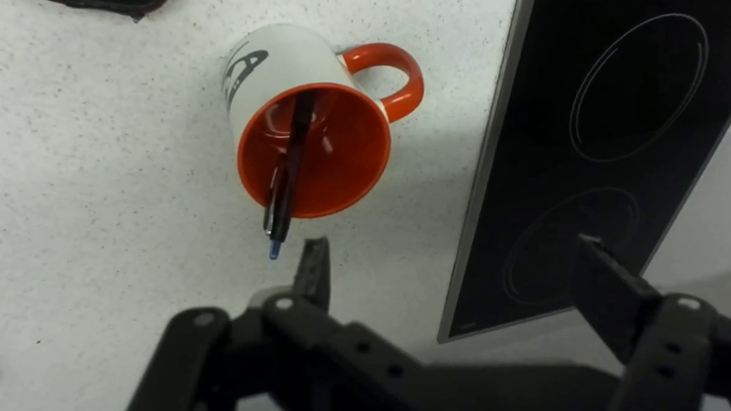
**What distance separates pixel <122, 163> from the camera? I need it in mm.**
311 millimeters

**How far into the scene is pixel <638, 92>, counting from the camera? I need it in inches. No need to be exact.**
16 inches

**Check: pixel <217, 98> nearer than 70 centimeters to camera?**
yes

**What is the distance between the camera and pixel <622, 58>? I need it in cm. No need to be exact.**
38 centimeters

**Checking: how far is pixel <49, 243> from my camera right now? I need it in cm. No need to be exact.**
33 centimeters

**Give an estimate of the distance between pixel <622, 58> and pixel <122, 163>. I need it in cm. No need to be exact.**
40 centimeters

